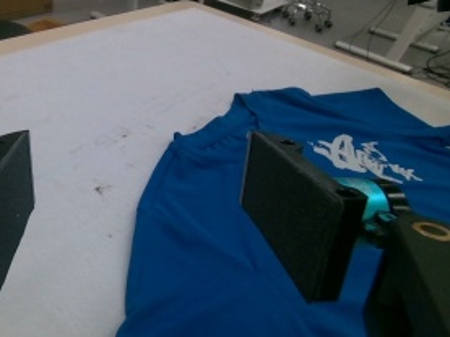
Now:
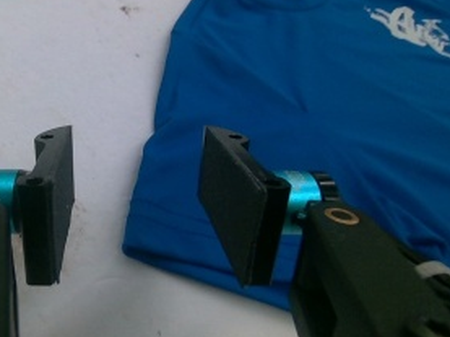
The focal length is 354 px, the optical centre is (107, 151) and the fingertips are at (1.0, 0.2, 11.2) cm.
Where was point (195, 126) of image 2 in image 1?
[161, 306]
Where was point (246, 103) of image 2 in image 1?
[204, 272]
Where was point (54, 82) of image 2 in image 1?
[40, 277]
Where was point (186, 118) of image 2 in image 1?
[152, 299]
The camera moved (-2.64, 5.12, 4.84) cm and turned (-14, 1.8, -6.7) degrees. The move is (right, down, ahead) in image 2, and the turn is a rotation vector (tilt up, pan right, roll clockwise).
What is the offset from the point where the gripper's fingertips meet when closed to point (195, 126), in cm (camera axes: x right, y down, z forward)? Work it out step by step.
Same point in image 1: (161, 306)
Lens distortion: small
Without the rotation = (161, 306) rotated by (14, -1.8, 6.7) degrees = (134, 215)
Parallax in y = 215 - 126 = 89 px
Pixels from centre = 215 - 151 = 64 px
Depth = (focal length * move down - pixels from centre * move ahead) / parallax = (354 * 5.12 - 64 * 4.84) / 89 = (1812.48 - 309.76) / 89 = 1502.72 / 89 = 16.9 cm
Right of the camera = (x - centre x) * depth / focal length = (195 - 107) * 16.9 / 354 = 4.2 cm
Down from the camera = (y - centre y) * depth / focal length = (126 - 151) * 16.9 / 354 = -1.2 cm
From the fingertips = (right, down, depth) - fingertips = (4.2, -1.2, 16.9) - (1.0, 0.2, 11.2) = (3.2, -1.4, 5.7) cm
Is that point where the fingertips would close? no
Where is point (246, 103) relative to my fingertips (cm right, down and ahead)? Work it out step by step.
Same point in image 1: (204, 272)
Lens distortion: small
Without the rotation = (204, 272) rotated by (14, -1.8, 6.7) degrees = (178, 190)
Parallax in y = 190 - 103 = 87 px
Pixels from centre = 190 - 151 = 39 px
Depth = (focal length * move down - pixels from centre * move ahead) / parallax = (354 * 5.12 - 39 * 4.84) / 87 = (1812.48 - 188.76) / 87 = 1623.72 / 87 = 18.7 cm
Right of the camera = (x - centre x) * depth / focal length = (246 - 107) * 18.7 / 354 = 7.3 cm
Down from the camera = (y - centre y) * depth / focal length = (103 - 151) * 18.7 / 354 = -2.5 cm
From the fingertips = (right, down, depth) - fingertips = (7.3, -2.5, 18.7) - (1.0, 0.2, 11.2) = (6.3, -2.7, 7.5) cm
Is that point where the fingertips would close? no
